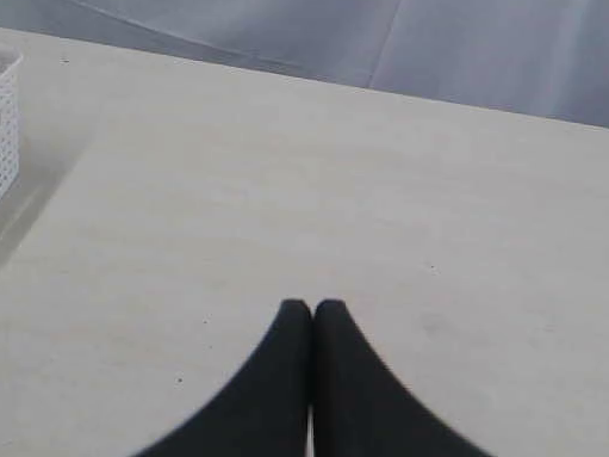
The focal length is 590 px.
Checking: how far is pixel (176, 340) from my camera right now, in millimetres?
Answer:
around 354 millimetres
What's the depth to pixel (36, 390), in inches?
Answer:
around 12 inches
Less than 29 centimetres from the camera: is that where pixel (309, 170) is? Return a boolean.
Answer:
false
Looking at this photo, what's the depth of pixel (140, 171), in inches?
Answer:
around 19 inches
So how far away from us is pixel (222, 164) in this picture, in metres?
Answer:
around 0.51 metres
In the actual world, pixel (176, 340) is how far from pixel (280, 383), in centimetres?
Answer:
around 28 centimetres
